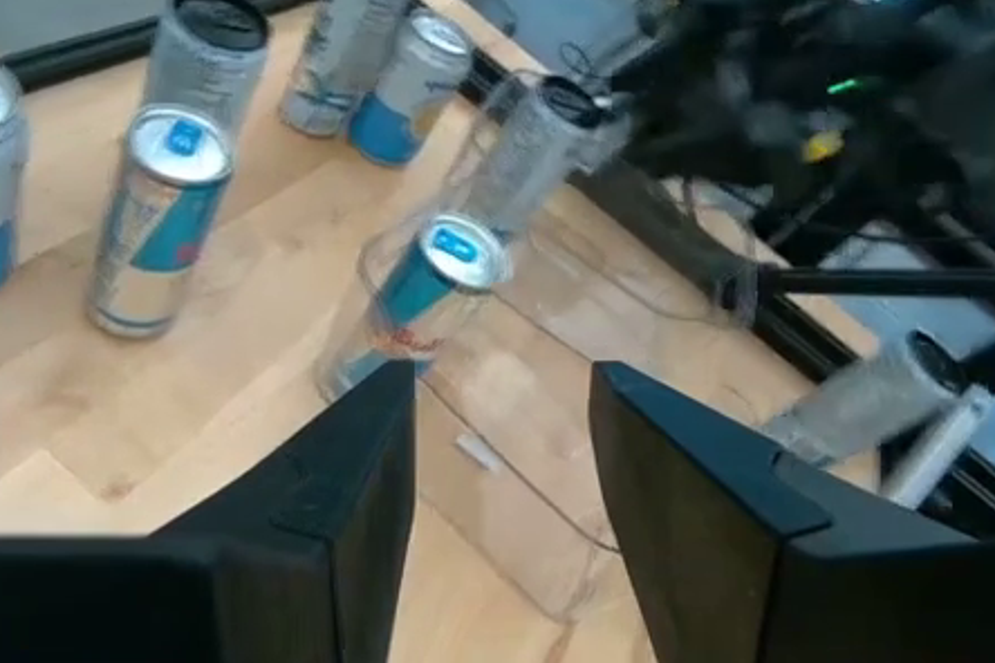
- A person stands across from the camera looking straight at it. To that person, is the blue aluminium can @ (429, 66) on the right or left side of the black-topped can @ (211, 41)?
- left
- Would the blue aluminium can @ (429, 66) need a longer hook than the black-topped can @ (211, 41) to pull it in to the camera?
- yes
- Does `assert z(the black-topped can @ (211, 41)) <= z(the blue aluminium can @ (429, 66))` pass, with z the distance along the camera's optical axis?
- yes
